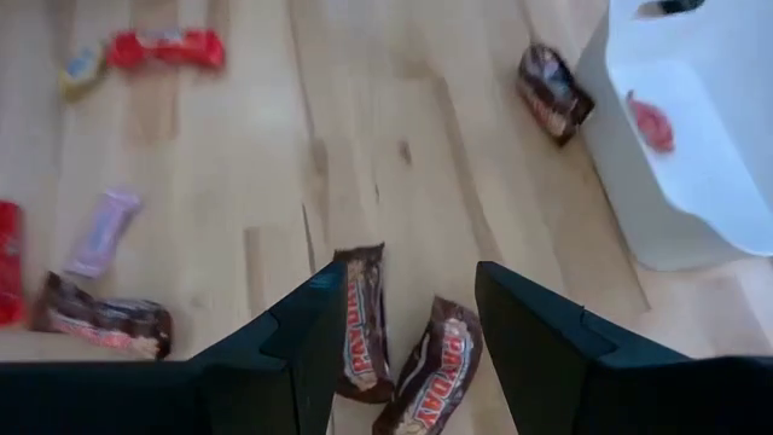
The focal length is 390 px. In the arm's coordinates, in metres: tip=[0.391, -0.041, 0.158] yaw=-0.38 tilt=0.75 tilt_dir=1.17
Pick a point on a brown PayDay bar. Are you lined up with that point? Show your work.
Brown PayDay bar: pixel (441, 366)
Going straight down, the gripper lands at: (396, 340)
Gap right in the picture ≈ 0.025 m
Gap up in the picture ≈ -0.017 m
Picture right, in the arm's axes = (cos(yaw), sin(yaw)) = (cos(-0.38), sin(-0.38)) = (0.929, -0.371)
Picture up, in the arm's axes = (-sin(yaw), cos(yaw)) = (0.371, 0.929)
Move = gap right · picture right + gap up · picture up = 0.025 · (0.929, -0.371) + (-0.017) · (0.371, 0.929) = (0.017, -0.025) m
New position = tip + move = (0.391, -0.041) + (0.017, -0.025) = (0.408, -0.066) m
Distance to move = √(0.017² + (-0.025)²) = 0.030 m
Lined up (within 0.02 m)? 0.030 ≥ 0.02, so no
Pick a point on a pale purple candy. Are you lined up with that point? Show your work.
Pale purple candy: pixel (118, 203)
Going straight down, the gripper lands at: (396, 340)
Gap right in the picture ≈ -0.197 m
Gap up in the picture ≈ 0.091 m
Picture right, in the arm's axes = (cos(yaw), sin(yaw)) = (cos(-0.38), sin(-0.38)) = (0.929, -0.371)
Picture up, in the arm's axes = (-sin(yaw), cos(yaw)) = (0.371, 0.929)
Move = gap right · picture right + gap up · picture up = -0.197 · (0.929, -0.371) + 0.091 · (0.371, 0.929) = (-0.149, 0.158) m
New position = tip + move = (0.391, -0.041) + (-0.149, 0.158) = (0.242, 0.117) m
Distance to move = √((-0.149)² + 0.158²) = 0.217 m
Lined up (within 0.02 m)? 0.217 ≥ 0.02, so no
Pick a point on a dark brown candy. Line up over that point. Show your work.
Dark brown candy: pixel (559, 103)
Going straight down, the gripper lands at: (396, 340)
Gap right in the picture ≈ 0.125 m
Gap up in the picture ≈ 0.170 m
Picture right, in the arm's axes = (cos(yaw), sin(yaw)) = (cos(-0.38), sin(-0.38)) = (0.929, -0.371)
Picture up, in the arm's axes = (-sin(yaw), cos(yaw)) = (0.371, 0.929)
Move = gap right · picture right + gap up · picture up = 0.125 · (0.929, -0.371) + 0.170 · (0.371, 0.929) = (0.179, 0.112) m
New position = tip + move = (0.391, -0.041) + (0.179, 0.112) = (0.570, 0.071) m
Distance to move = √(0.179² + 0.112²) = 0.211 m
Already lined up (within 0.02 m)? 0.211 ≥ 0.02, so no
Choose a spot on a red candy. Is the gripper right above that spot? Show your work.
Red candy: pixel (178, 46)
Going straight down, the gripper lands at: (396, 340)
Gap right in the picture ≈ -0.173 m
Gap up in the picture ≈ 0.221 m
Picture right, in the arm's axes = (cos(yaw), sin(yaw)) = (cos(-0.38), sin(-0.38)) = (0.929, -0.371)
Picture up, in the arm's axes = (-sin(yaw), cos(yaw)) = (0.371, 0.929)
Move = gap right · picture right + gap up · picture up = -0.173 · (0.929, -0.371) + 0.221 · (0.371, 0.929) = (-0.079, 0.269) m
New position = tip + move = (0.391, -0.041) + (-0.079, 0.269) = (0.312, 0.228) m
Distance to move = √((-0.079)² + 0.269²) = 0.280 m
Lined up (within 0.02 m)? 0.280 ≥ 0.02, so no
